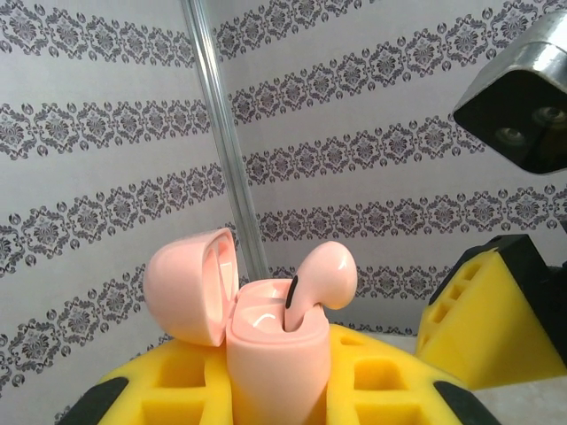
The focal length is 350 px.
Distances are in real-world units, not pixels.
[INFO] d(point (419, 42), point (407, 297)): 0.46 m.
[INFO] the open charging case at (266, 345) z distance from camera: 0.06 m.
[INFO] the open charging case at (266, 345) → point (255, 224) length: 0.75 m.
